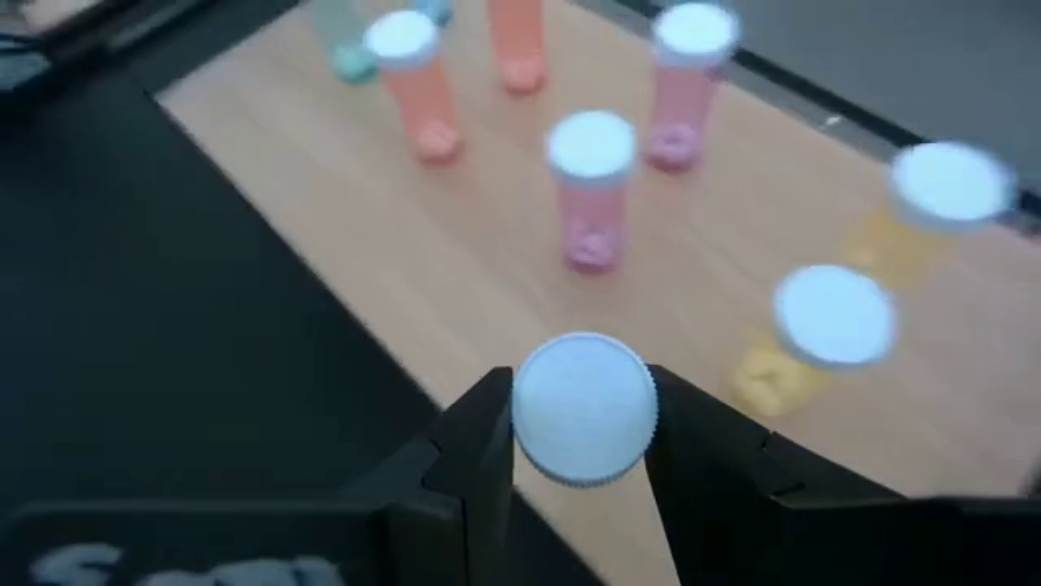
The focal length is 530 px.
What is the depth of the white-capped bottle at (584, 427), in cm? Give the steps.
True span ≈ 2.7 cm
Opposite edges: (584, 332), (584, 487)
Apparent span = 487 - 332 = 155 px
Depth = focal length * true span / apparent span = 530 * 2.7 / 155 = 9.2 cm
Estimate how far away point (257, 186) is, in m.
0.250
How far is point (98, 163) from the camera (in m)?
0.485
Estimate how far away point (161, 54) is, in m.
0.551
